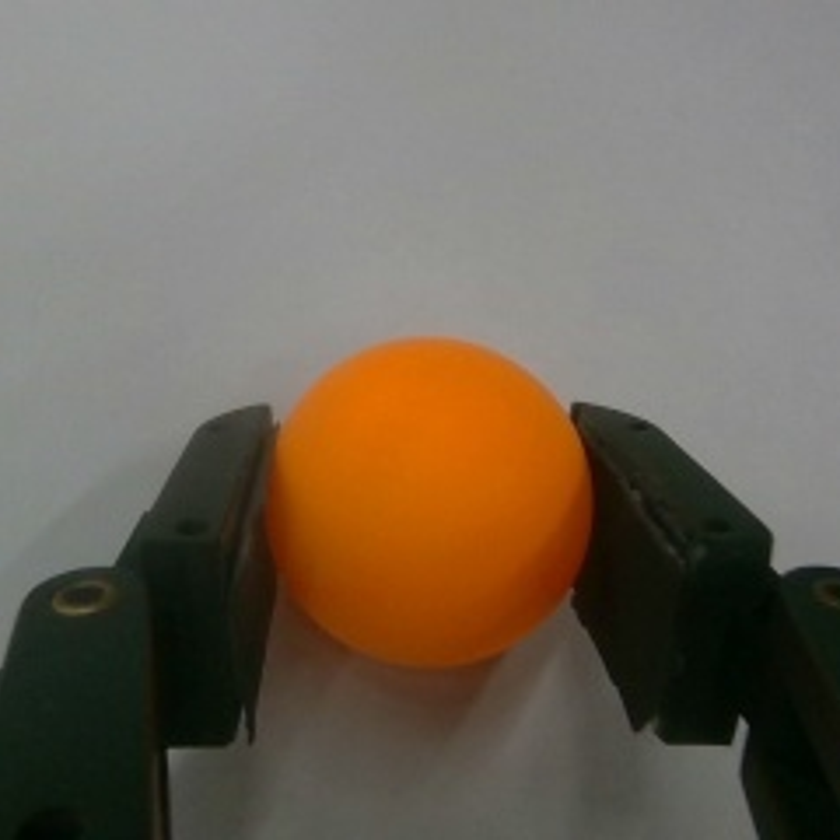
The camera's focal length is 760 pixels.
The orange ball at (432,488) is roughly 3.1 centimeters across.
